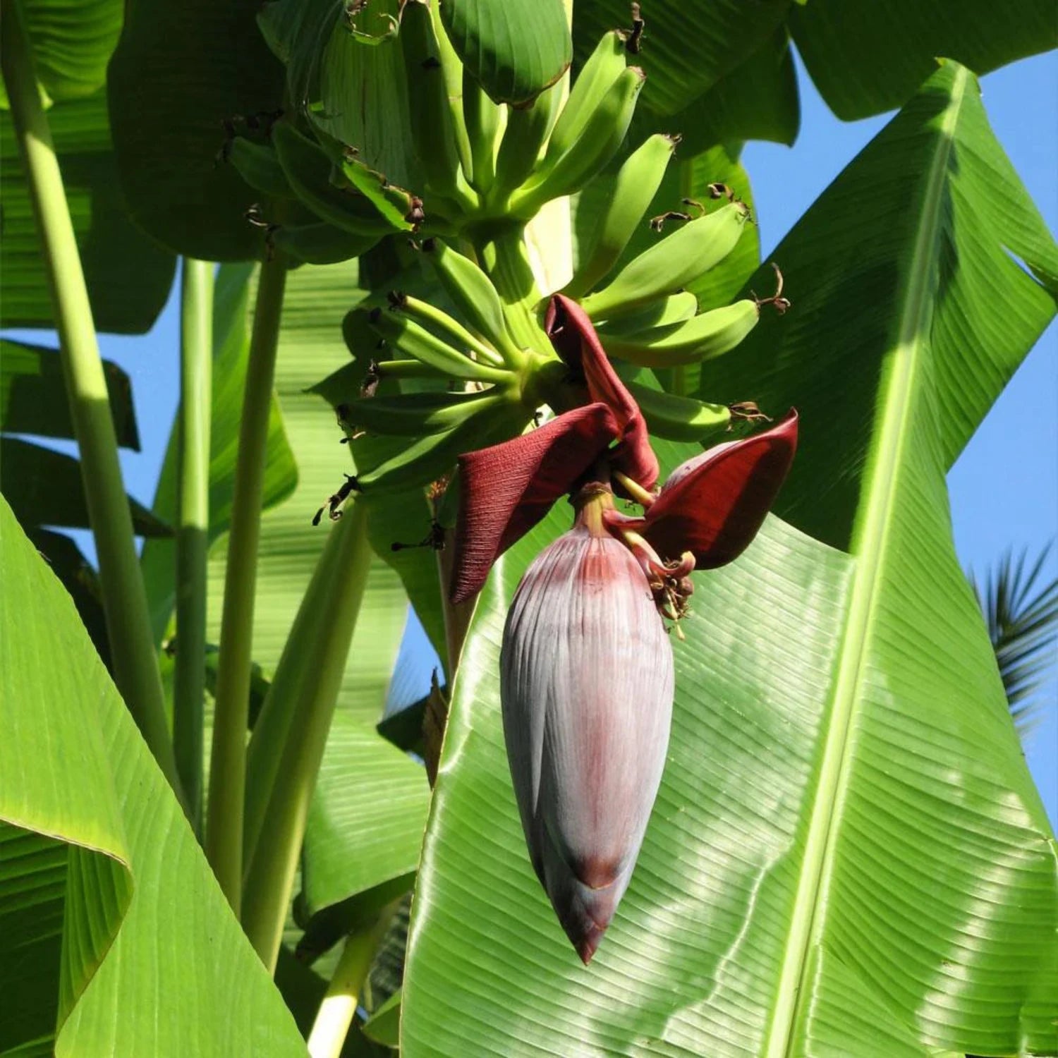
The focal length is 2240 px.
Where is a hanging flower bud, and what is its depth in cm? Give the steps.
Position in the image: (585, 717)
Opposite edges: (585, 958), (590, 484)
Span in the image = sqrt((590 - 585)^2 + (958 - 484)^2) = 474 px
Physical span: about 22.5 cm
Depth = focal length * physical span / span in the image = 2240 * 22.5 / 474 = 106.3 cm
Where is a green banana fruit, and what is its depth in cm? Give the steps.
Position in the image: (670, 262)
Opposite edges: (590, 315), (748, 211)
Span in the image = sqrt((748 - 590)^2 + (315 - 211)^2) = 189 px
Physical span: about 11.5 cm
Depth = focal length * physical span / span in the image = 2240 * 11.5 / 189 = 136.3 cm
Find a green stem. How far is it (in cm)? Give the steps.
Position in the image: (242, 592)
Opposite edges: (232, 905), (269, 264)
Span in the image = sqrt((269 - 232)^2 + (905 - 264)^2) = 642 px
Physical span: about 55.6 cm
Depth = focal length * physical span / span in the image = 2240 * 55.6 / 642 = 194.0 cm
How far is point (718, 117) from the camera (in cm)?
213.4
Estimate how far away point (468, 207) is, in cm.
135.1
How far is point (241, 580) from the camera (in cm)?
194.7
